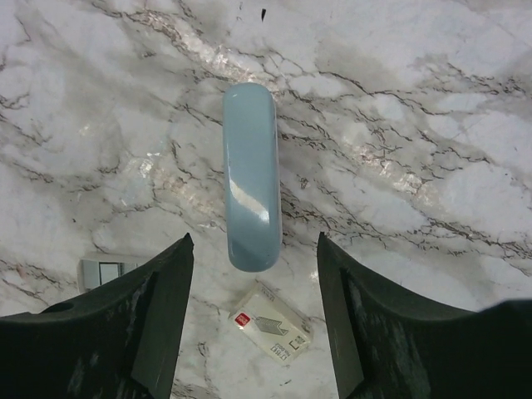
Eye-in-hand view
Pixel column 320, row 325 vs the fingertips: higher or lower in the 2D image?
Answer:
lower
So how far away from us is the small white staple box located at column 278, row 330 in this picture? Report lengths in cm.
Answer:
22.7 cm
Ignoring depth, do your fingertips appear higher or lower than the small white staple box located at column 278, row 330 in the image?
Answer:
higher
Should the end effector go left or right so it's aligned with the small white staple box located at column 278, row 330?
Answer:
right
